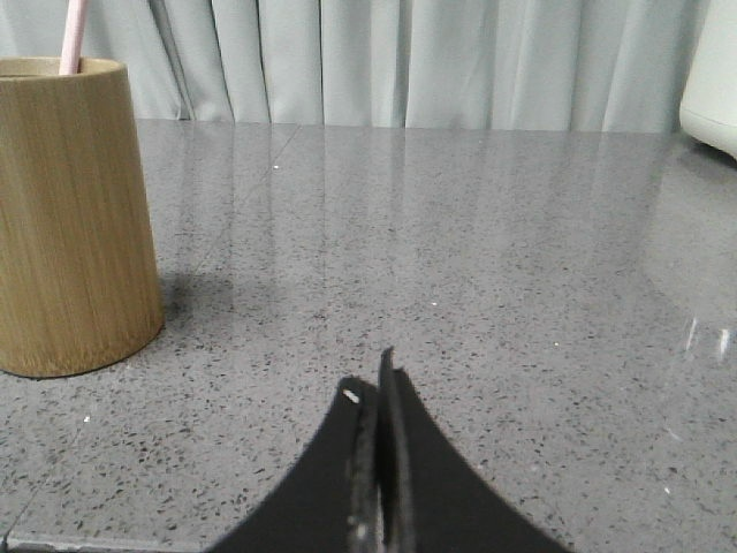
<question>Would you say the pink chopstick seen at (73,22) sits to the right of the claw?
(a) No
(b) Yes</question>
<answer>(a)</answer>
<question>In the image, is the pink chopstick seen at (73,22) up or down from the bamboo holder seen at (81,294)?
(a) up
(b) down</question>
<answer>(a)</answer>
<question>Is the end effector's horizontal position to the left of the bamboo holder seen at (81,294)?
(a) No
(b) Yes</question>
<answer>(a)</answer>
